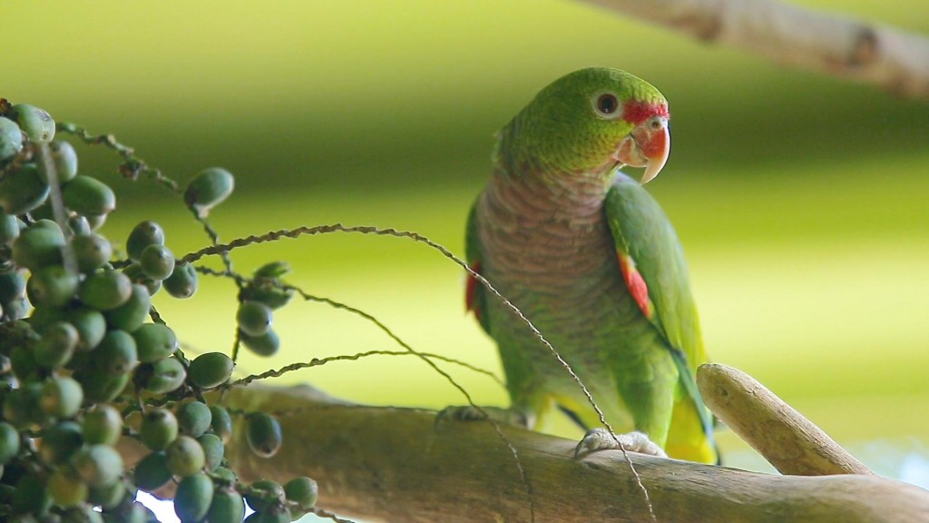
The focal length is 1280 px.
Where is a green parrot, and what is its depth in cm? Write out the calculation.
Position in the image: (591, 269)
Opposite edges: (555, 82), (625, 448)
Span in the image = √((625 − 555)² + (448 − 82)²) = 373 px
Physical span ≈ 23.0 cm
Depth = focal length × physical span / span in the image = 1280 × 23.0 / 373 = 78.9 cm
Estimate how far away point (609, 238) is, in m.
0.794
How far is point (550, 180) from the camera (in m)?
0.779
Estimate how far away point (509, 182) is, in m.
0.799
